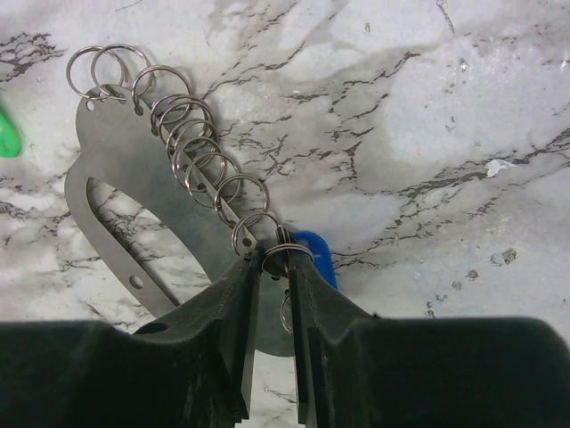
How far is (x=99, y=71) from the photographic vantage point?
15.3cm

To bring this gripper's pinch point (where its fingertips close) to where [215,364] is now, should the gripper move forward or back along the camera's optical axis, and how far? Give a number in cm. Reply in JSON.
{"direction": "back", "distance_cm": 7.0}

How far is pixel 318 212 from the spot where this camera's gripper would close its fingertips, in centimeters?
2.8

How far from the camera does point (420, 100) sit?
128 mm

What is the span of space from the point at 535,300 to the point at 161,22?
0.624 ft

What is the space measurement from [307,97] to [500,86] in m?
0.069

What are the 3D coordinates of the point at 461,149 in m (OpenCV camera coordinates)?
(0.065, -0.025, 0.130)

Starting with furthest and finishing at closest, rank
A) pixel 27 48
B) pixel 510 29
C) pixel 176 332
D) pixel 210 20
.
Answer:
pixel 27 48, pixel 210 20, pixel 510 29, pixel 176 332

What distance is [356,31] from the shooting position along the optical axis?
126 mm

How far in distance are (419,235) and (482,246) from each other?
2.4cm

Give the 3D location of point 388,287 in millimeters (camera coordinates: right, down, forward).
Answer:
(45, 31, 154)

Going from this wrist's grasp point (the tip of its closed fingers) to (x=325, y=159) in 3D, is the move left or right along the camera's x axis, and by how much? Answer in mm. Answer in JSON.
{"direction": "right", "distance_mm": 21}

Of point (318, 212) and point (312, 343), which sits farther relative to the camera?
point (318, 212)

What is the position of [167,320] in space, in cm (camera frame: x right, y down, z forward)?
(-2.7, 2.4, 7.9)

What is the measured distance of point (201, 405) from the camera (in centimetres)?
6.8

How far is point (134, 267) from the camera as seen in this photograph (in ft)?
0.586

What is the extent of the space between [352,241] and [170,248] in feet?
0.292

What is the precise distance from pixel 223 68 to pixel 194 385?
0.120 metres

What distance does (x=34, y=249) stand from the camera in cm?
19.5

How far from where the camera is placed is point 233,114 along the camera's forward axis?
146mm

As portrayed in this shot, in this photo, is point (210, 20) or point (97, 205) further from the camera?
point (97, 205)

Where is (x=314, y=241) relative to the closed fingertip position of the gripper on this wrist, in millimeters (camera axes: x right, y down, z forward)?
(18, -9, 2)

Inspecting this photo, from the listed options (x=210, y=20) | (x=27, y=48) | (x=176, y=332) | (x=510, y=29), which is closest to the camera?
(x=176, y=332)

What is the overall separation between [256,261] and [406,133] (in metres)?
0.078

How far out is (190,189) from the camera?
0.157 m

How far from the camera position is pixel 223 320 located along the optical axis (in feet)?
0.282

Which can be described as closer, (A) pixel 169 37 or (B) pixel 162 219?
(A) pixel 169 37
